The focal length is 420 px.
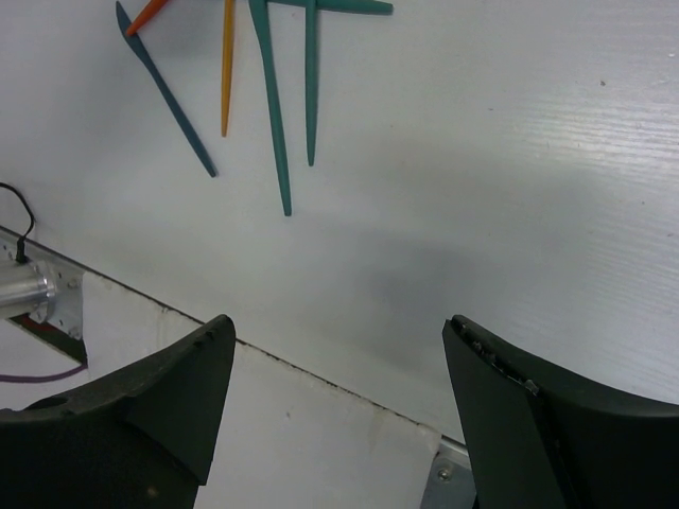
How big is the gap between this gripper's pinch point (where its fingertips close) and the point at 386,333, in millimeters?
155

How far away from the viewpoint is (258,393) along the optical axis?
1.180 ft

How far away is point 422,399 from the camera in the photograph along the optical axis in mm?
292

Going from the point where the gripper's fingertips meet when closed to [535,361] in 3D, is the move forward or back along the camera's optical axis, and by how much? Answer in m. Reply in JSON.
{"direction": "back", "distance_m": 0.050}

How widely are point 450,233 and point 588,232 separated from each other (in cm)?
7.6

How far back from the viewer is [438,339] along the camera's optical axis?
0.28m

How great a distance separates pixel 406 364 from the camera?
0.29m

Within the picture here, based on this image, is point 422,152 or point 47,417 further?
point 422,152

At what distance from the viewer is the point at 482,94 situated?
0.786 ft

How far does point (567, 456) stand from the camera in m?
0.07

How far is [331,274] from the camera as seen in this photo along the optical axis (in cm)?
31.0

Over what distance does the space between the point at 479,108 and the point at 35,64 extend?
46.7cm

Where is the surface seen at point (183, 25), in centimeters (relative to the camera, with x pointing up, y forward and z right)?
(18.8, 33.5, -13.1)

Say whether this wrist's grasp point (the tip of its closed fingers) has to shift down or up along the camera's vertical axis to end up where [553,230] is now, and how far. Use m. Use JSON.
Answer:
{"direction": "up", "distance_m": 0.038}

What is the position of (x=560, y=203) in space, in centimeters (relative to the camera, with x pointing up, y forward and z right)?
(3.0, 23.0, 12.0)

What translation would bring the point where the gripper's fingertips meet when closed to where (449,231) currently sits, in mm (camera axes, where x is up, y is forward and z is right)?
(39, 114, 68)

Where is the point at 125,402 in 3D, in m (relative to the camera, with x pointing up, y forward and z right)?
(-0.026, 0.075, -0.040)

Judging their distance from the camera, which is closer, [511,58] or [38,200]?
[511,58]

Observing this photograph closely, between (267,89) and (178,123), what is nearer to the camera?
(267,89)

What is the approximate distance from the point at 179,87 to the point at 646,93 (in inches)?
12.90

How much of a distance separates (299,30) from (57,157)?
0.33 m

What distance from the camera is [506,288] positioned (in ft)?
0.83

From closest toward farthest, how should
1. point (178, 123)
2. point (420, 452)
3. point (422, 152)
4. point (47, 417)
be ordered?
point (47, 417), point (422, 152), point (420, 452), point (178, 123)

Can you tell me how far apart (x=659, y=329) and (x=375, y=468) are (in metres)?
0.21

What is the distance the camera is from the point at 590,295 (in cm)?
23.1

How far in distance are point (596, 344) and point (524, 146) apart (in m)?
0.12

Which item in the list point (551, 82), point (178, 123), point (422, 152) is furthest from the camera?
point (178, 123)
